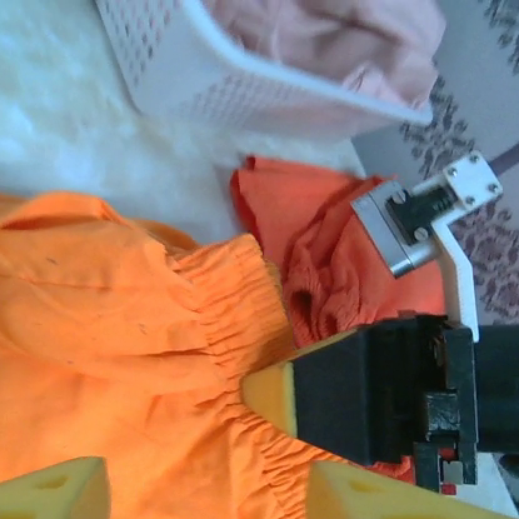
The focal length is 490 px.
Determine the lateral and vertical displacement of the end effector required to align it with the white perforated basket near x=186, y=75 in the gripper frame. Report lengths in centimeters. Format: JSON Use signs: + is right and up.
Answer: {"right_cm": -1.4, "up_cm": 6.6}
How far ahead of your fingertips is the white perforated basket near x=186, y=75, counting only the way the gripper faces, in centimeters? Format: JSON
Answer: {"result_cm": 27.1}
